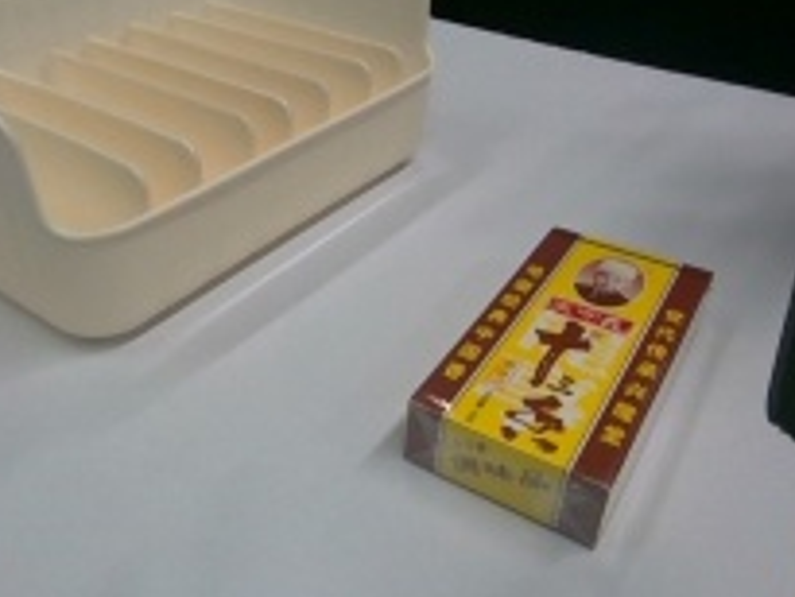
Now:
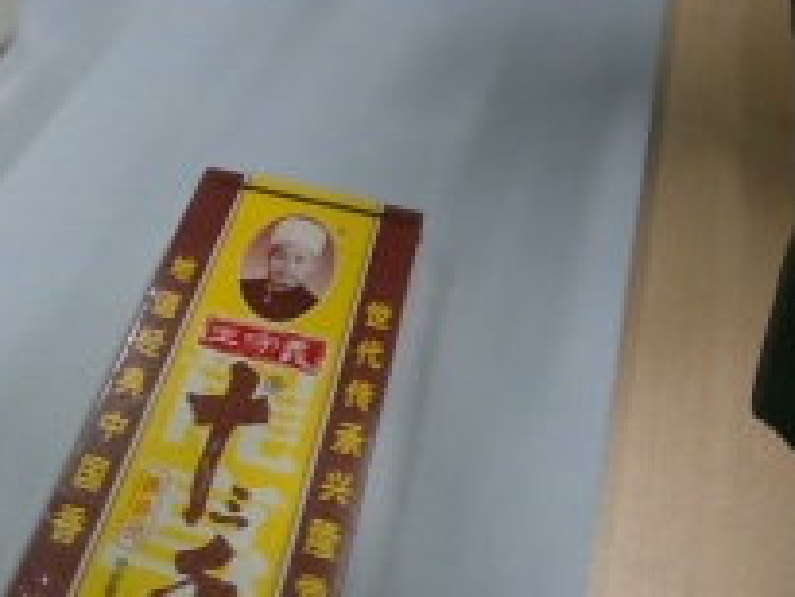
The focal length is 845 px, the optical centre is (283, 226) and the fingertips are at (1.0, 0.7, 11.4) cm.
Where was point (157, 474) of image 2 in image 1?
[512, 360]
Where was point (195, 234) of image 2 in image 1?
[545, 256]
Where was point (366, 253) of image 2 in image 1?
[667, 285]
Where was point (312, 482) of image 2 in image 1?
[618, 385]
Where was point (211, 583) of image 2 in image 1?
[546, 415]
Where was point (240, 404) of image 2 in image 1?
[570, 340]
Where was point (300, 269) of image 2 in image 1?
[618, 284]
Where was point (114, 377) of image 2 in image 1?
[486, 312]
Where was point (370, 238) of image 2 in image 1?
[671, 278]
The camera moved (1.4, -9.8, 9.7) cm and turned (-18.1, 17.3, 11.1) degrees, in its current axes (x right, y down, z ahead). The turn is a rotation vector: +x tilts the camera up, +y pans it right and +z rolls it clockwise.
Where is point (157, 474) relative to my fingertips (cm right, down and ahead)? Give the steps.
In image 1: (512, 360)
Lens distortion: small
Corrected for the turn = (512, 360) rotated by (18.1, -17.3, -11.1) degrees = (246, 70)
Parallax in y = 70 − 474 = -404 px
Pixels from centre = 70 − 226 = -156 px
Depth = (focal length × move down − pixels from centre × move ahead) / parallax = (845 × (-9.8) − (-156) × 9.7) / (-404) = (-8281 − (-1513.2)) / (-404) = -6767.8 / (-404) = 16.8 cm
Right of the camera = (x − centre x) × depth / focal length = (157 − 283) × 16.8 / 845 = -2.5 cm
Down from the camera = (y − centre y) × depth / focal length = (474 − 226) × 16.8 / 845 = 4.9 cm
From the fingertips = (right, down, depth) − fingertips = (-2.5, 4.9, 16.8) − (1.0, 0.7, 11.4) = (-3.5, 4.2, 5.4) cm
Between the fingers? no
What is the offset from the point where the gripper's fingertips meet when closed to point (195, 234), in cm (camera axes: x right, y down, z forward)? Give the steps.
In image 1: (545, 256)
Lens distortion: small
Corrected for the turn = (545, 256) rotated by (18.1, -17.3, -11.1) degrees = (262, -40)
Parallax in y = -40 − 234 = -274 px
Pixels from centre = -40 − 226 = -266 px
Depth = (focal length × move down − pixels from centre × move ahead) / parallax = (845 × (-9.8) − (-266) × 9.7) / (-274) = (-8281 − (-2580.2)) / (-274) = -5700.8 / (-274) = 20.8 cm
Right of the camera = (x − centre x) × depth / focal length = (195 − 283) × 20.8 / 845 = -2.2 cm
Down from the camera = (y − centre y) × depth / focal length = (234 − 226) × 20.8 / 845 = 0.2 cm
From the fingertips = (right, down, depth) − fingertips = (-2.2, 0.2, 20.8) − (1.0, 0.7, 11.4) = (-3.2, -0.5, 9.4) cm
Between the fingers? no
